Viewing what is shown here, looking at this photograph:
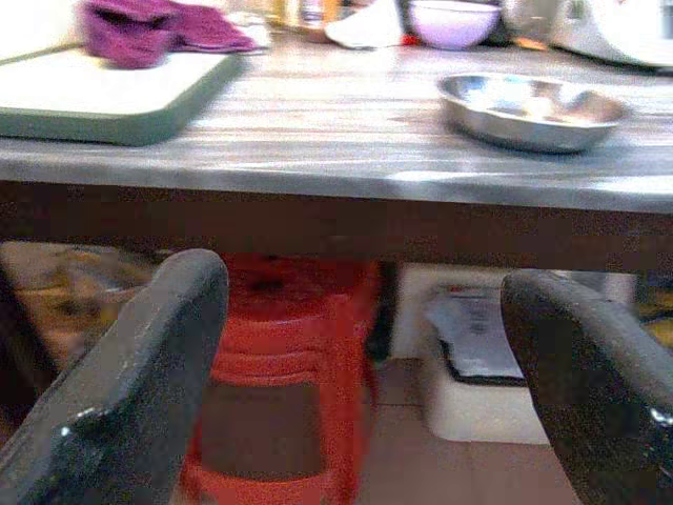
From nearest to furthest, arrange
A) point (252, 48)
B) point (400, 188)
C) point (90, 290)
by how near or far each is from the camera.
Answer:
point (400, 188) < point (252, 48) < point (90, 290)

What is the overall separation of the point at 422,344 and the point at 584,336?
969 millimetres

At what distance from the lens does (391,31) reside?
0.71 metres

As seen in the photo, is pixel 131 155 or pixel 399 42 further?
pixel 399 42

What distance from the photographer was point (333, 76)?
20.01 inches

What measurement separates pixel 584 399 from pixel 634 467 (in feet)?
0.04

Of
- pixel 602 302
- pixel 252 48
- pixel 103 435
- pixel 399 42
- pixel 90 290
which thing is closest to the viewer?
pixel 103 435

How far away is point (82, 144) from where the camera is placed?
0.30 meters

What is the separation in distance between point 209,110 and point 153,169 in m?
0.11

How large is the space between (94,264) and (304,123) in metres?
0.68

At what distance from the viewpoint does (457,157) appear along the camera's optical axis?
0.31 metres

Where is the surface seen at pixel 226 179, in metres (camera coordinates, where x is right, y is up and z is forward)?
(-0.078, 0.048, 0.290)

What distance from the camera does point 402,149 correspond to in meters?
0.32

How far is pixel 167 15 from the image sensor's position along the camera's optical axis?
43.5 centimetres

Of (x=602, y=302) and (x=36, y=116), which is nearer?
(x=602, y=302)

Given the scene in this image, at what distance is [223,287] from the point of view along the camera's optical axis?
9.6 cm

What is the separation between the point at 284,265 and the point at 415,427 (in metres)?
0.54

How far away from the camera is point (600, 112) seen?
367 mm

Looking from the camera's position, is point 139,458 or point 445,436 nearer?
point 139,458

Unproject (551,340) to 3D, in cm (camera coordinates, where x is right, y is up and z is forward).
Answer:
(4.0, -1.7, 8.0)

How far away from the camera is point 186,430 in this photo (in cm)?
7.6

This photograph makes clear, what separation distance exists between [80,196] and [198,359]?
0.911 ft

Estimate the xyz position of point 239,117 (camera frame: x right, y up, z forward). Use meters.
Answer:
(-0.088, 0.114, 0.366)
